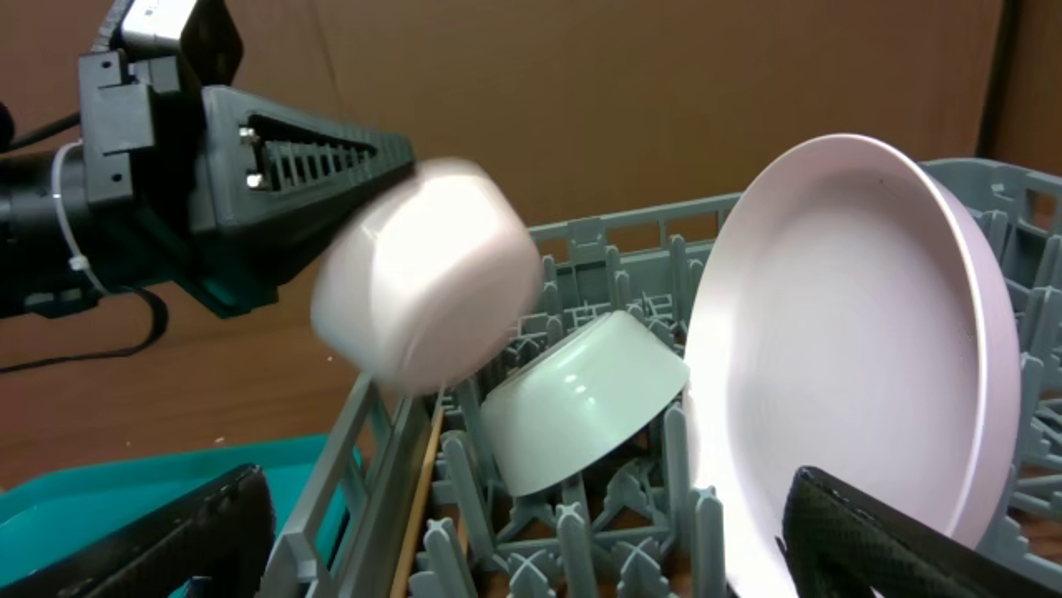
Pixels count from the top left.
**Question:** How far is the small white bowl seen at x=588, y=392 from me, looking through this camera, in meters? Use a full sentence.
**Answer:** Looking through the camera, the small white bowl seen at x=588, y=392 is about 0.239m away.

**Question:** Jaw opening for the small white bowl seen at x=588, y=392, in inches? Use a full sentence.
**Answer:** The breadth of the small white bowl seen at x=588, y=392 is about 2.0in.

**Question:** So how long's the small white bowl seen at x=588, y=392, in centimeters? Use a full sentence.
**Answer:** Measured along its longest side, the small white bowl seen at x=588, y=392 is about 10.1cm.

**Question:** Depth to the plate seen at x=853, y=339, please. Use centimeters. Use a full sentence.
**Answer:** The plate seen at x=853, y=339 sits 21.0cm from the camera.

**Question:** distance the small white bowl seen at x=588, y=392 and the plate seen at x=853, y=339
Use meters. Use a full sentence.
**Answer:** The actual distance between the small white bowl seen at x=588, y=392 and the plate seen at x=853, y=339 is close to 0.108m.

